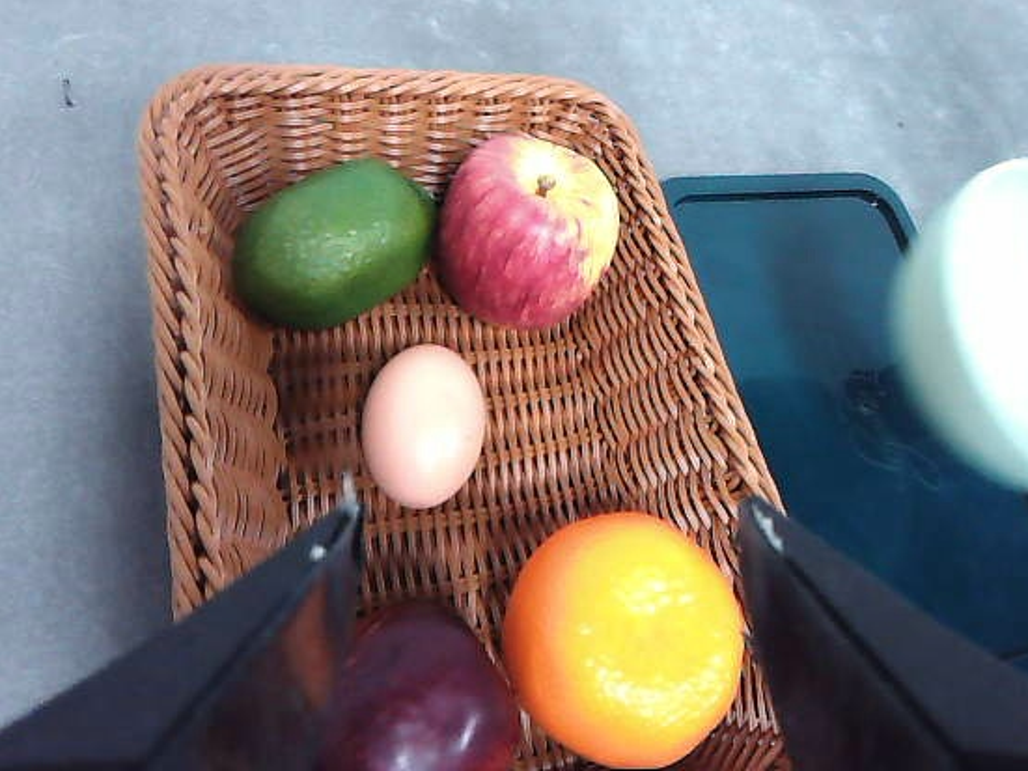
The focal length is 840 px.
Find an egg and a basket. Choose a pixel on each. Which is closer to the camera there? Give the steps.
Egg: pixel (426, 406), depth ≈ 29.7 cm
Basket: pixel (612, 406), depth ≈ 35.4 cm
Compare the depths: 29.7 < 35.4
Closer: egg
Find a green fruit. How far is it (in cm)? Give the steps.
Position in the image: (342, 238)
Edges: (243, 296), (424, 192)
Size in pixels = √((424 - 243)² + (296 - 192)²) = 209 px
Actual size ≈ 7.7 cm
Depth = focal length × actual size / size in pixels = 840 × 7.7 / 209 = 30.9 cm
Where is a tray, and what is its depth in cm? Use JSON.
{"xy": [793, 252], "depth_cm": 45.6}
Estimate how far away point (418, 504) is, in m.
0.297
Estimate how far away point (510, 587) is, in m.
0.318
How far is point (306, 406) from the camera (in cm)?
32.3
